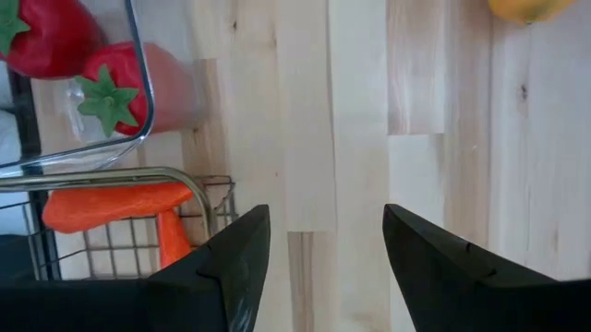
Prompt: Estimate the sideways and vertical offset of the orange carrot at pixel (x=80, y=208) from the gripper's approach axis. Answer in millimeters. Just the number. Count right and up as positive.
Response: -191, -60

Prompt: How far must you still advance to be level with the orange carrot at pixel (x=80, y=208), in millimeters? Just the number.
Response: 120

